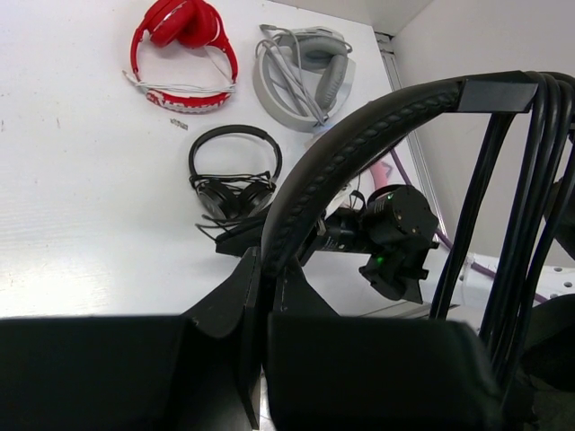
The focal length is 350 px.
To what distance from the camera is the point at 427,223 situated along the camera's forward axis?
1.270 feet

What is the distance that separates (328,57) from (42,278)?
639 millimetres

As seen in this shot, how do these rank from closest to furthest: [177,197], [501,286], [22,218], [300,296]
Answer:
[300,296], [501,286], [22,218], [177,197]

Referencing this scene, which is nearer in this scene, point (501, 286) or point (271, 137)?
point (501, 286)

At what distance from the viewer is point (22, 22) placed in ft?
1.69

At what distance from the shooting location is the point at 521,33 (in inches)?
28.13

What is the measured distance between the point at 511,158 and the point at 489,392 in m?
0.87

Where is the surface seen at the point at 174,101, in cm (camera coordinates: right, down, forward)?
(-18.3, -19.1, 57.0)

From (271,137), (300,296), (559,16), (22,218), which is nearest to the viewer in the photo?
(300,296)

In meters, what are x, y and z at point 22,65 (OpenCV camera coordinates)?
(-0.380, -0.220, 0.499)

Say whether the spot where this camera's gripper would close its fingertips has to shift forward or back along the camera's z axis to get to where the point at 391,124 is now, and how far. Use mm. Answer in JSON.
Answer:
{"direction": "back", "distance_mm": 49}

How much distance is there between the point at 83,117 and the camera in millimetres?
519

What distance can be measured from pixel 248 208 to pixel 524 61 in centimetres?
64.8

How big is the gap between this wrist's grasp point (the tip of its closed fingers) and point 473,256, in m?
0.34

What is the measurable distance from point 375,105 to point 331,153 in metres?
0.02

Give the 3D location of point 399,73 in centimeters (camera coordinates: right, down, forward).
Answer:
(30.9, -40.2, 96.9)

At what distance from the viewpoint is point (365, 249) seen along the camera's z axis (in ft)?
1.45

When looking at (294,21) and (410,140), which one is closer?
(294,21)

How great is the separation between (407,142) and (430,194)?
141mm

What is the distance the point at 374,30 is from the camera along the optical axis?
3.094ft

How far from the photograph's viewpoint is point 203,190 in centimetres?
52.7

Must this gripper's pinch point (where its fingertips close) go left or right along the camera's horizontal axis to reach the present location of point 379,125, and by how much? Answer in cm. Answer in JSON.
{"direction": "right", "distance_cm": 3.2}

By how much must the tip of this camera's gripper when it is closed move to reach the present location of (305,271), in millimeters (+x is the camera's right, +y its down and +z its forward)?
(39, 78, 482)

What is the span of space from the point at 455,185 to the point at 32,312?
2.855 ft

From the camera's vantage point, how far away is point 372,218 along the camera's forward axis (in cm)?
40.3

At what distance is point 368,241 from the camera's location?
0.43 m

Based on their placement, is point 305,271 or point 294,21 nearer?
point 305,271
